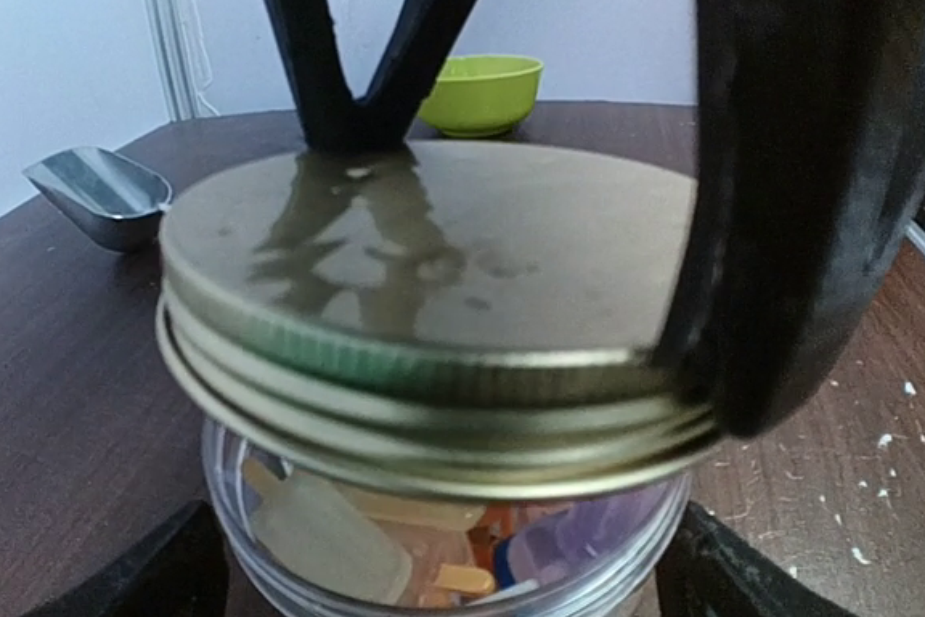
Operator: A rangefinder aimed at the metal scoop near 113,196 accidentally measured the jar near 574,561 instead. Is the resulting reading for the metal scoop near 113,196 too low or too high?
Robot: Too low.
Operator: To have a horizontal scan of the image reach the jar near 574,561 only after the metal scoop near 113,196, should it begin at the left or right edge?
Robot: Left.
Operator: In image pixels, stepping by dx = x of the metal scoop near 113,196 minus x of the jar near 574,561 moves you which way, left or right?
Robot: Left.
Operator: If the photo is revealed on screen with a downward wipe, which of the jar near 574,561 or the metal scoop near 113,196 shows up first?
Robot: The metal scoop.
